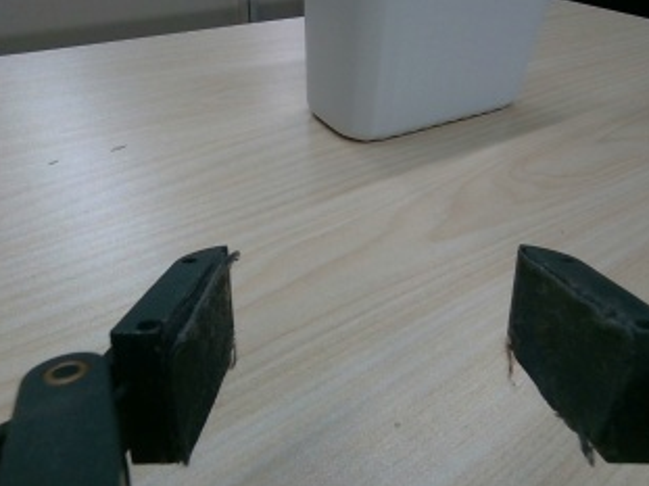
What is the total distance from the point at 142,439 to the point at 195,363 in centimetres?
1.3

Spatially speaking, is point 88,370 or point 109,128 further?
point 109,128

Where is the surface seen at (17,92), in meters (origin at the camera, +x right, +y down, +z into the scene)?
(-0.205, -0.100, 0.305)

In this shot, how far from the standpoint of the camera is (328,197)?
22.1 centimetres

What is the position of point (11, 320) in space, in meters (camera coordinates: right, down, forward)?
(-0.106, 0.026, 0.155)

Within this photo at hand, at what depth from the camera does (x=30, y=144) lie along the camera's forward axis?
25.1 centimetres

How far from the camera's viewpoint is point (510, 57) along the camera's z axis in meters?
0.275

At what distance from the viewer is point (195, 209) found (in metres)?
0.209

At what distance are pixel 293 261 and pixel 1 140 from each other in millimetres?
190

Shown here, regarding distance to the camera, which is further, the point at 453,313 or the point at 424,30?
the point at 424,30

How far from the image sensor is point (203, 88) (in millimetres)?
323

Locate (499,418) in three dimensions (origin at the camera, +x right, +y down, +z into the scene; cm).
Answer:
(5.2, 5.2, 13.3)

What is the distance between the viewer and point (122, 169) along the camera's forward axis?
23.3cm

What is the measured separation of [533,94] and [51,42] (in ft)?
4.814

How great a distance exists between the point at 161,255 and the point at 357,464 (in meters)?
0.111

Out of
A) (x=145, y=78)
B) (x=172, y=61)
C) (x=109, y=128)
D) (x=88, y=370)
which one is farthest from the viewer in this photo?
(x=172, y=61)

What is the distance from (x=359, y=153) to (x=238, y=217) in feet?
0.287

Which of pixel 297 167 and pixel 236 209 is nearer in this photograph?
pixel 236 209

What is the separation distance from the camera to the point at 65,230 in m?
0.194

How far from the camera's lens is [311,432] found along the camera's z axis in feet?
0.421

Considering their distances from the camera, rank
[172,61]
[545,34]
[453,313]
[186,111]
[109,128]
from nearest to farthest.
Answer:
[453,313] < [109,128] < [186,111] < [172,61] < [545,34]

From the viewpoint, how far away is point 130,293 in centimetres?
16.8

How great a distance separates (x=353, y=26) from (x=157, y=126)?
0.131 m
